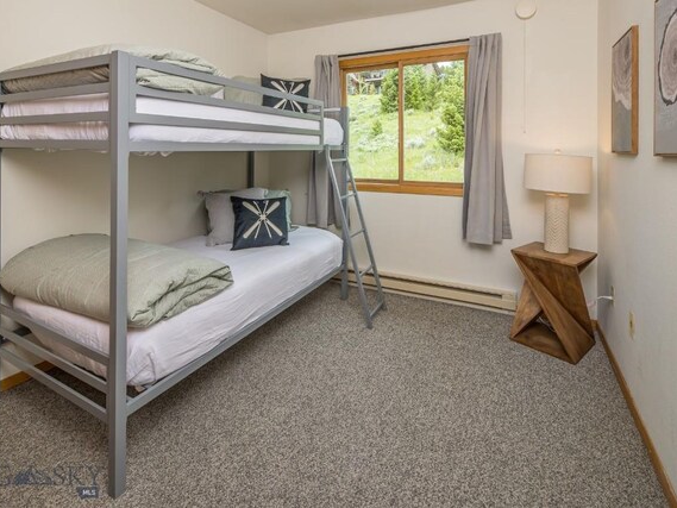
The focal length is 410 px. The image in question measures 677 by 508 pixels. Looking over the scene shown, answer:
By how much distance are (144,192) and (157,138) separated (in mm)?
1354

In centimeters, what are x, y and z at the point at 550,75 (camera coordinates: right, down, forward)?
(146, -123, 282)

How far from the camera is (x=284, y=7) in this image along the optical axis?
3.14 m

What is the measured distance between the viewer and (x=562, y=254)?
8.55 ft

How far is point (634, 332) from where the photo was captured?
1.88 m

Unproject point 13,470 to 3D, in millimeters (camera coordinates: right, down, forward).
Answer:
(-1210, 807, 1529)

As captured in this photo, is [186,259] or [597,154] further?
[597,154]

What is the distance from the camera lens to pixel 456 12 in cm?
307

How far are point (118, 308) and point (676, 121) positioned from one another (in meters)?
1.96

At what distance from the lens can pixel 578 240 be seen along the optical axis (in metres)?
2.87

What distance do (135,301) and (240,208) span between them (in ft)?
4.84

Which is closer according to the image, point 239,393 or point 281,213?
point 239,393

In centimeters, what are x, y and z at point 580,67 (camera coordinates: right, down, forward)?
(161, -125, 273)

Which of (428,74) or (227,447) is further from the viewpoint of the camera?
(428,74)

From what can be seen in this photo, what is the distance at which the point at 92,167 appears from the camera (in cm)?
233

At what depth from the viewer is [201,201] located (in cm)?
320

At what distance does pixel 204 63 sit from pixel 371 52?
2.09m

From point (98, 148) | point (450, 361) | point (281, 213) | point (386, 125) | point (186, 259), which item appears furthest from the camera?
point (386, 125)

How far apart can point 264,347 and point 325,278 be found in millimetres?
715

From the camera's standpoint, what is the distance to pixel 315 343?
2647mm

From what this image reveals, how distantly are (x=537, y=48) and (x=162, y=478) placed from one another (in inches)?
130

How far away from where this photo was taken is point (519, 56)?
290cm

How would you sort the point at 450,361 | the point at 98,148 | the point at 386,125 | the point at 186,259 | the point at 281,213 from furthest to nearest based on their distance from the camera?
the point at 386,125
the point at 281,213
the point at 450,361
the point at 186,259
the point at 98,148
